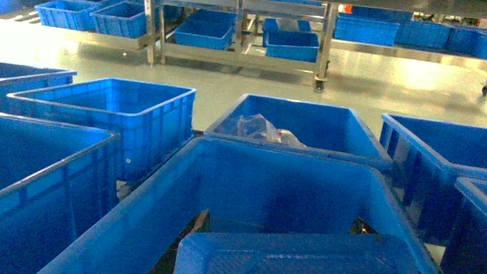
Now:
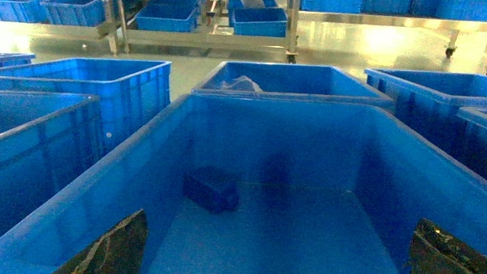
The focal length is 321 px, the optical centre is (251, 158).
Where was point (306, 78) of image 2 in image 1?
[322, 117]
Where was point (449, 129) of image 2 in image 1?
[447, 195]
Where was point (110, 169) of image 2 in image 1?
[110, 228]
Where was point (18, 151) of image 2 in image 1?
[43, 189]
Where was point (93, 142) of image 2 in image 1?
[110, 174]
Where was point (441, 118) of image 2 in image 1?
[441, 183]
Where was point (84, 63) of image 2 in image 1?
[118, 83]
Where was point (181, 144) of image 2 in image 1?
[187, 186]
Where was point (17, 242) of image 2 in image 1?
out of view
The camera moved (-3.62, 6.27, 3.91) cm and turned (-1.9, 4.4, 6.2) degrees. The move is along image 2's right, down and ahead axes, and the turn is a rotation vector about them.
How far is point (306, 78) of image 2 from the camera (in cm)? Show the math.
Match in image 1: (322, 117)
Lens distortion: small
Without the rotation = (322, 117) rotated by (1.9, -4.4, -6.2) degrees = (292, 101)
Disparity in y = 101 − 78 = 23 px
Pixels from centre = 101 − 158 = -57 px
Depth = (focal length × move down − pixels from centre × move ahead) / disparity = (321 × 6.27 − (-57) × 3.91) / 23 = (2012.67 − (-222.87)) / 23 = 2235.54 / 23 = 97.2 cm
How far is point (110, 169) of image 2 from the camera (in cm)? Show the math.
Match in image 1: (110, 228)
Lens distortion: small
Without the rotation = (110, 228) rotated by (1.9, -4.4, -6.2) degrees = (89, 236)
Disparity in y = 236 − 169 = 67 px
Pixels from centre = 236 − 158 = 78 px
Depth = (focal length × move down − pixels from centre × move ahead) / disparity = (321 × 6.27 − 78 × 3.91) / 67 = (2012.67 − 304.98) / 67 = 1707.69 / 67 = 25.5 cm
